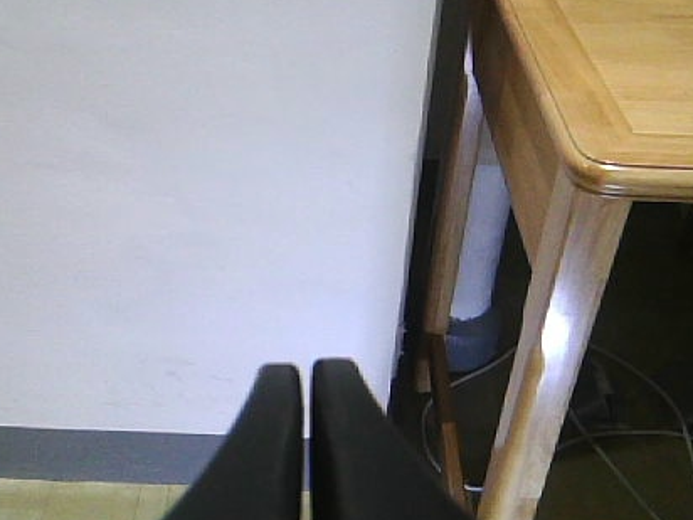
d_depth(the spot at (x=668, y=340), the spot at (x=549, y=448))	0.80 m
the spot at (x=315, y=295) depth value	0.98 m
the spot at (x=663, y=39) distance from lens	0.67 m
